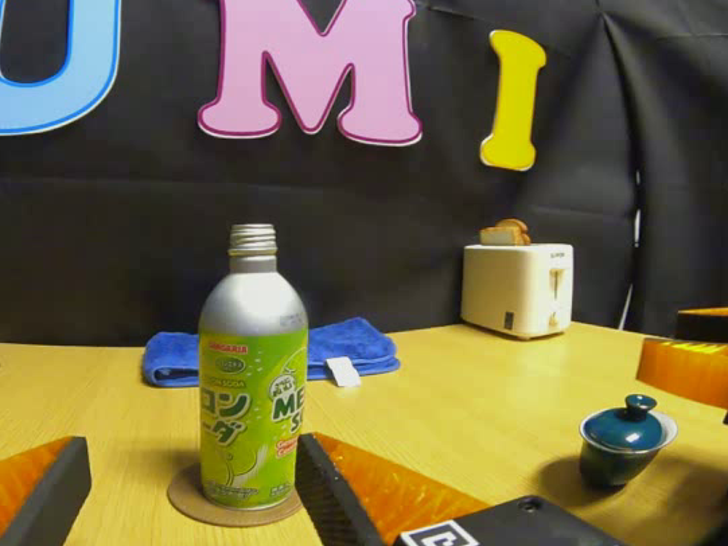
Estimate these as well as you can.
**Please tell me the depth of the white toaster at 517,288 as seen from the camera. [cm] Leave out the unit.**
67.7

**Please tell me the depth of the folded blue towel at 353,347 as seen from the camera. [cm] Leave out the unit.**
56.7

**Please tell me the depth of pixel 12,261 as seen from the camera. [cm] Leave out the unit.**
41.4

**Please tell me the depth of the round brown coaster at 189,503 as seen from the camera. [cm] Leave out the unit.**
21.2

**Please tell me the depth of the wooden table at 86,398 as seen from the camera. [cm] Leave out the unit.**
35.1

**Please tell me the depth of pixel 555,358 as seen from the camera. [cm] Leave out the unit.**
57.6

